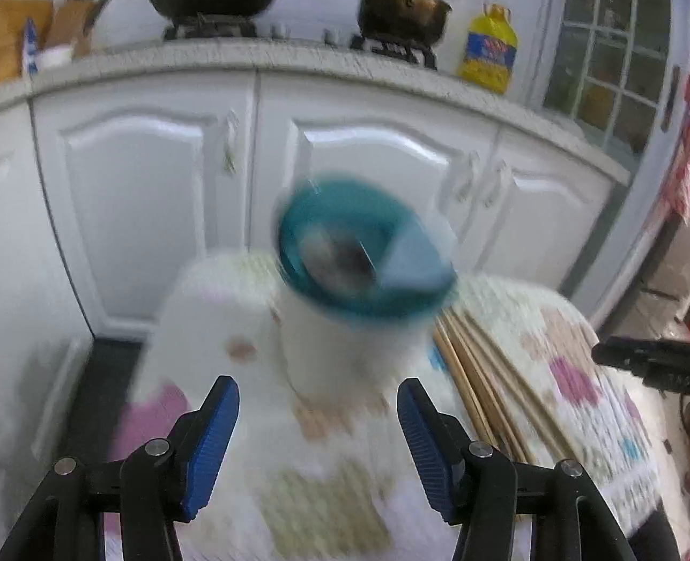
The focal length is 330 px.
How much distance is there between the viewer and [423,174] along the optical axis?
1.958 feet

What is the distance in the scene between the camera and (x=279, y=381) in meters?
0.26

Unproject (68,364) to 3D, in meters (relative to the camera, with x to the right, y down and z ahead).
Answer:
(-0.662, 0.192, 0.570)

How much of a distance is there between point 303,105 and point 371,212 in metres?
0.34

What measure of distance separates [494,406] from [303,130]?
1.596ft

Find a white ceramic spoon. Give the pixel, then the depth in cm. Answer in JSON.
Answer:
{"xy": [418, 261], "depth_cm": 23.6}

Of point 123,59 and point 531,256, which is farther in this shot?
point 531,256

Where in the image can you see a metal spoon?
(336,261)

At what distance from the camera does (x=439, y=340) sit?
327 millimetres

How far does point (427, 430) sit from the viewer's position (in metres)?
0.09

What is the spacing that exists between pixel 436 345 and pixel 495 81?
95.2 cm

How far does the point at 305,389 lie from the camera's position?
0.24 meters

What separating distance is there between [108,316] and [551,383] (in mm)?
927

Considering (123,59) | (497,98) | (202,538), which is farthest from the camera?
(497,98)

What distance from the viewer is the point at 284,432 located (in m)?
0.22

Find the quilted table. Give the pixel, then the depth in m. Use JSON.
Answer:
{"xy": [321, 518], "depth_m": 0.174}

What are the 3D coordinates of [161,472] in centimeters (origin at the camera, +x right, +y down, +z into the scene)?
(-4.4, 4.6, 6.0)

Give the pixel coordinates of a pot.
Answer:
(402, 7)

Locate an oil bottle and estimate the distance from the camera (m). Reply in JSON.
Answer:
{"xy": [490, 49], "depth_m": 0.767}

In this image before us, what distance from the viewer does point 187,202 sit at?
0.55 metres

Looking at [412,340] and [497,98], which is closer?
[412,340]

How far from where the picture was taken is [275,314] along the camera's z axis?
316 mm
